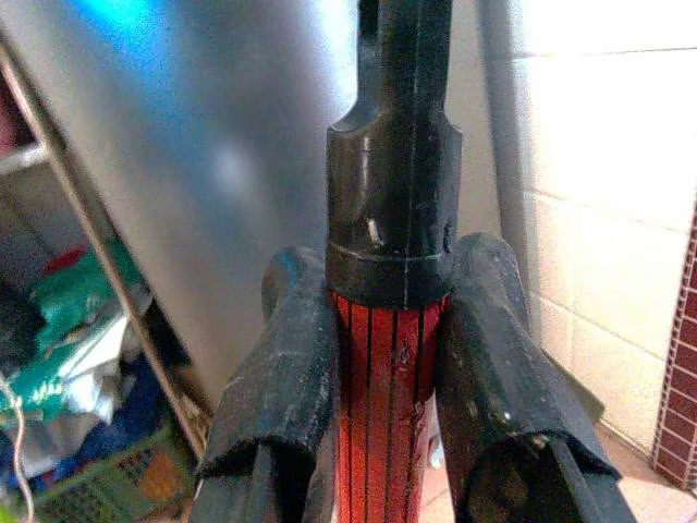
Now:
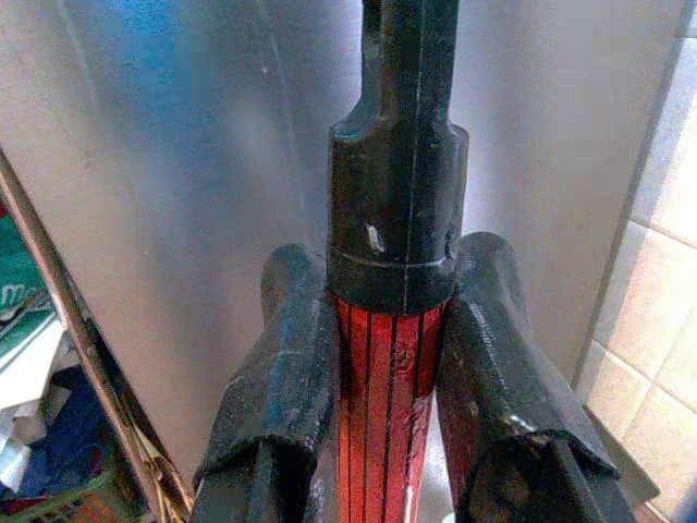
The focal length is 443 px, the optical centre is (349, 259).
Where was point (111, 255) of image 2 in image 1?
[152, 231]
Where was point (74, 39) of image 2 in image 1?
[126, 125]
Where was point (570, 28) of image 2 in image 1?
hidden
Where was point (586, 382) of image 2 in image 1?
[535, 327]
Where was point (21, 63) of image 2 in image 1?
[105, 139]
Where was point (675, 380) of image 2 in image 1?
[584, 306]
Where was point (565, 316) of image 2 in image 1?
hidden
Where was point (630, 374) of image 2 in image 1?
[560, 312]
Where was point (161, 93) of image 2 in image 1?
[168, 143]
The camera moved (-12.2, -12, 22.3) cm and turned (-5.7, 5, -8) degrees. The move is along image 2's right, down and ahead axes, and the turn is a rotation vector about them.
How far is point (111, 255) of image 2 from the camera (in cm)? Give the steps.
Match in image 1: (152, 231)
Lens distortion: small
With the camera's turn undone = (152, 231) rotated by (5.7, -5, 8) degrees = (110, 152)
Shift in y = 152 − 255 = -103 px
Pixels from centre = 152 − 259 = -107 px
Depth = (focal length × move down − pixels from centre × move ahead) / shift = (443 × (-12) − (-107) × 22.3) / (-103) = (-5316 − (-2386.1)) / (-103) = -2929.9 / (-103) = 28.4 cm
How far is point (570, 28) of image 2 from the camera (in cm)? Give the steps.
Match in image 1: hidden, so can't triangulate
Depth ≈ 35.2 cm
